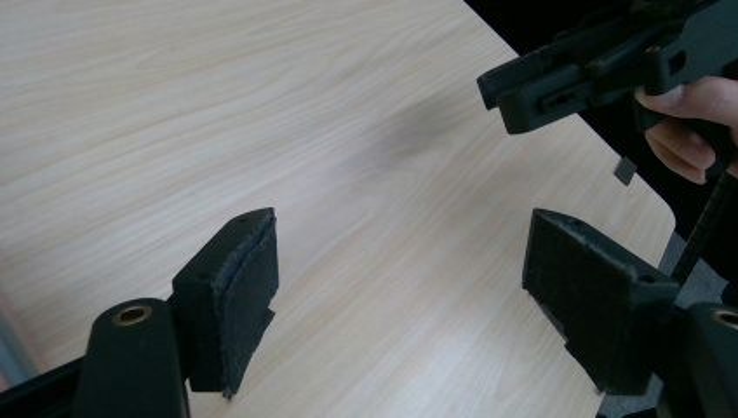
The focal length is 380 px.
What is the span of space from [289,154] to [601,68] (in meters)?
0.208

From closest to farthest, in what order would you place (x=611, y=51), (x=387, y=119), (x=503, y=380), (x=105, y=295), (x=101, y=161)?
(x=611, y=51), (x=105, y=295), (x=101, y=161), (x=503, y=380), (x=387, y=119)

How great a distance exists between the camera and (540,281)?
9.4 cm

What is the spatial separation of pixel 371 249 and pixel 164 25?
24.7 cm

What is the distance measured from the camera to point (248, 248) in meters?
0.081

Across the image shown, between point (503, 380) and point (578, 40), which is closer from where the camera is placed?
point (578, 40)

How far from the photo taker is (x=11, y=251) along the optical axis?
0.659 feet

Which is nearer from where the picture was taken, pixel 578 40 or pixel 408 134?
pixel 578 40

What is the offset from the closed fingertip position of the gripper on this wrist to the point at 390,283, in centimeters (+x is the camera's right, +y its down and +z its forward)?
(0.6, 4.6, 16.0)

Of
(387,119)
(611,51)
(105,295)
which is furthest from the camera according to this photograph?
(387,119)

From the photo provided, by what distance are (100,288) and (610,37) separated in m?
0.325

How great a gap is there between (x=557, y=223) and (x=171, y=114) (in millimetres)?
271

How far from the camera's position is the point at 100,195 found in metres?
0.229

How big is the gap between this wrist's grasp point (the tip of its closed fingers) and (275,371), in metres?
0.153

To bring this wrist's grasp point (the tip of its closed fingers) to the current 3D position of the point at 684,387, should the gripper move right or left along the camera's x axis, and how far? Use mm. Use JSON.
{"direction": "right", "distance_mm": 43}

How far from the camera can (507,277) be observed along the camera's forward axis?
0.313 metres

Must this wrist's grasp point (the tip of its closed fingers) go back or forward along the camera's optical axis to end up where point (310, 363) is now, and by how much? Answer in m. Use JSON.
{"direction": "forward", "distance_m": 0.116}

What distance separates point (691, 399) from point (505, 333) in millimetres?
242

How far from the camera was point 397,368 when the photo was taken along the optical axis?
247 mm

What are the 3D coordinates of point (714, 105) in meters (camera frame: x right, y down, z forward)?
(0.162, -0.049, 0.176)

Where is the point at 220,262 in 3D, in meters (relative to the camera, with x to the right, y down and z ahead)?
(-0.028, 0.010, 0.072)

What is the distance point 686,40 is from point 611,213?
28.1cm

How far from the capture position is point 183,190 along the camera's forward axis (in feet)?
0.819

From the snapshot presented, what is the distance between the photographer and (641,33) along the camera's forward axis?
0.183m

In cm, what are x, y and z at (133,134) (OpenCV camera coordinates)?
(-16.0, -5.0, 25.4)

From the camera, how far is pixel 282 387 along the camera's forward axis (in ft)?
0.716

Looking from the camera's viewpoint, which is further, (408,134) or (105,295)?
(408,134)
